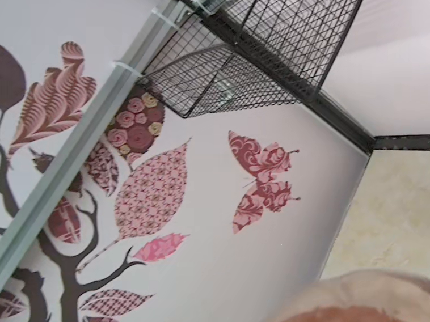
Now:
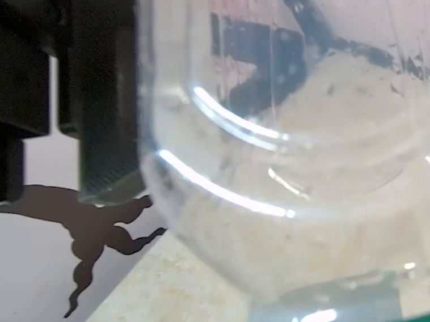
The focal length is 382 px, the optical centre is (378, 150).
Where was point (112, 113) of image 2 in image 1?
moved
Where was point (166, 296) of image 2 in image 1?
out of view
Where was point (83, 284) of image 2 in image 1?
out of view
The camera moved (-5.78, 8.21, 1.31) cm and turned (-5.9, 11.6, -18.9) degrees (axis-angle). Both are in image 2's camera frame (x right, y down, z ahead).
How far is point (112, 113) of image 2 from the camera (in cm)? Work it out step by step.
Same point in image 1: it moved, so can't triangulate
Depth by eye ≈ 12.5 cm
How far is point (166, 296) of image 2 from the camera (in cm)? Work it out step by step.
Same point in image 1: out of view, so can't triangulate
Depth by eye ≈ 56.0 cm
